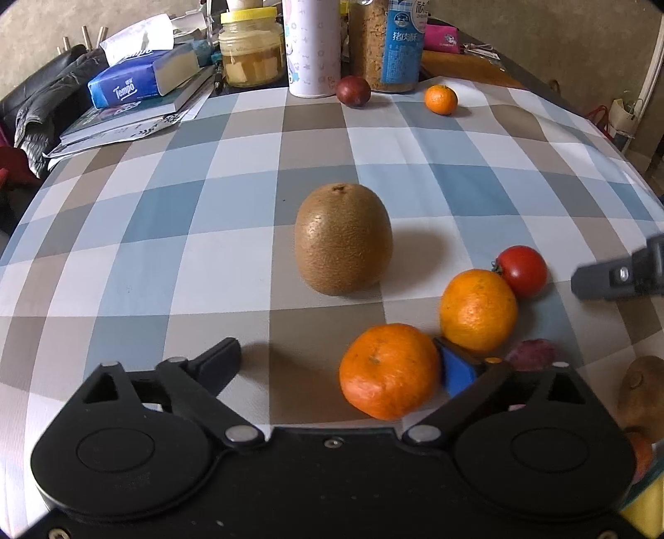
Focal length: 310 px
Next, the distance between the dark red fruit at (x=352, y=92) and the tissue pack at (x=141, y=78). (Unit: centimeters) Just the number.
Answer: 29.3
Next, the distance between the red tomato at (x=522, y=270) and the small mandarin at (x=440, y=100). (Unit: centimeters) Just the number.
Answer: 23.3
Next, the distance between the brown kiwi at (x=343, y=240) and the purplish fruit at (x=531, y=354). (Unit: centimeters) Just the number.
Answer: 10.7
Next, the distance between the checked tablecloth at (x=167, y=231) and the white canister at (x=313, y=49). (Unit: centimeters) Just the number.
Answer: 24.9
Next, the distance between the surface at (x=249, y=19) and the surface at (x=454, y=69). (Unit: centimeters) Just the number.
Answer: 30.7
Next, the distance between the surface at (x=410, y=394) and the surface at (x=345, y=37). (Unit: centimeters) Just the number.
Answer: 39.1
